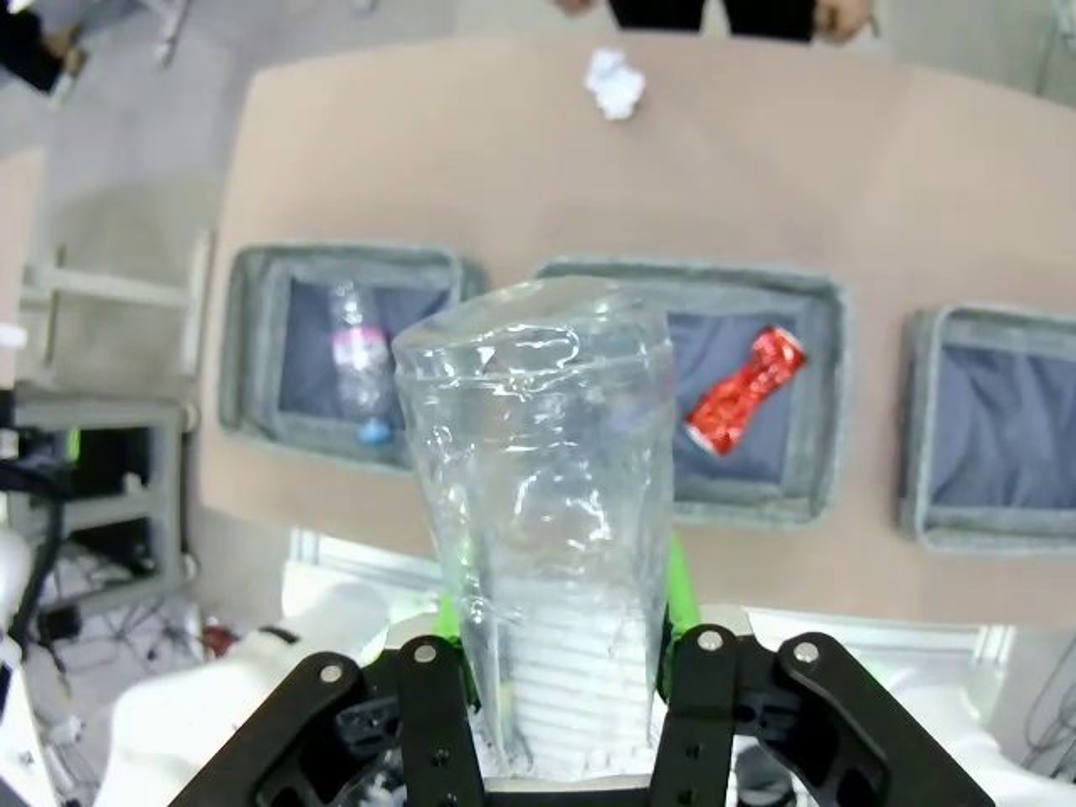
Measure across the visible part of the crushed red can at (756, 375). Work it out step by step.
Real size: about 12.7 cm
Endpoints: (700, 443), (791, 335)
Size in pixels = sqrt((791 - 700)^2 + (443 - 335)^2) = 141 px
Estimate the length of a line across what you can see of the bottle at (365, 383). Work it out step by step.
Real size: about 17.7 cm
Endpoints: (351, 284), (374, 443)
Size in pixels = sqrt((374 - 351)^2 + (443 - 284)^2) = 161 px
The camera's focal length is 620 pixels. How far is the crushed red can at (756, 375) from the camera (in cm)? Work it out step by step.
Depth = focal length * real size / size in pixels = 620 * 12.7 / 141 = 55.8 cm
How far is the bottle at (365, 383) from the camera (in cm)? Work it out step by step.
Depth = focal length * real size / size in pixels = 620 * 17.7 / 161 = 68.2 cm
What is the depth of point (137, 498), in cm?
157.9
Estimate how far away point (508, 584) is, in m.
0.11
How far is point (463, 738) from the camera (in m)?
0.09
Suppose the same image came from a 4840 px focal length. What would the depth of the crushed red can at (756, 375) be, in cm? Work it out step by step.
Depth = focal length * real size / size in pixels = 4840 * 12.7 / 141 = 435.9 cm
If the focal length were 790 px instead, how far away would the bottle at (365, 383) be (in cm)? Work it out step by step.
Depth = focal length * real size / size in pixels = 790 * 17.7 / 161 = 86.9 cm
